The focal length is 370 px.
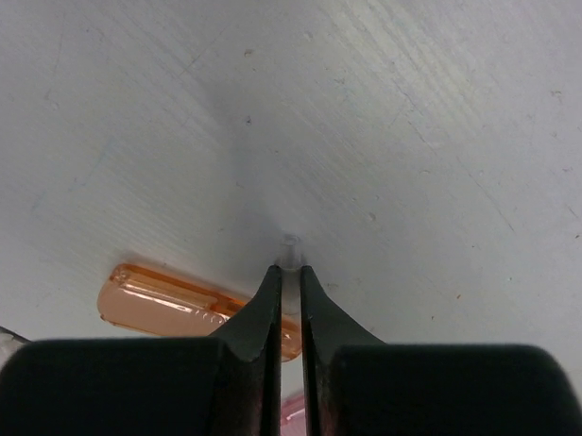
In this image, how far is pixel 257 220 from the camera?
0.138 meters

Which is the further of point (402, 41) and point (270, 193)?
point (270, 193)

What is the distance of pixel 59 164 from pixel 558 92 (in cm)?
16.7

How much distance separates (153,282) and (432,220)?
4.25 inches

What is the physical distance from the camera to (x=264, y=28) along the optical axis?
10.7 centimetres

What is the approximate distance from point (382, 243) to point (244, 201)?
56 mm

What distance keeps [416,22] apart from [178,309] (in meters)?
0.127

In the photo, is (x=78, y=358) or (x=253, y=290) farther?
(x=253, y=290)

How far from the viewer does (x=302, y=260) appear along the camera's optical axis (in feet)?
0.483

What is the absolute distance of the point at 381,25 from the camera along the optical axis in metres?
0.107

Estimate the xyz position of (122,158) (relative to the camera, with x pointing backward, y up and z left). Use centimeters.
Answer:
(-12.5, 2.0, 5.7)

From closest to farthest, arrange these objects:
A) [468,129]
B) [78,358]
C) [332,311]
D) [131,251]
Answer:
[78,358]
[332,311]
[468,129]
[131,251]

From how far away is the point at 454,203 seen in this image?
136 millimetres

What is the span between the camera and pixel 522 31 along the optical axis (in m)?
0.109

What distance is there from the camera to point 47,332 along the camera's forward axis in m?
0.163

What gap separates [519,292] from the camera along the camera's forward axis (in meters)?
0.158

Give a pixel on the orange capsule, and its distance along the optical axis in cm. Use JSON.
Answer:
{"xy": [166, 300], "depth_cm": 14.1}

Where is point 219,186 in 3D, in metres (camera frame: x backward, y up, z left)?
(-0.131, 0.011, 0.025)
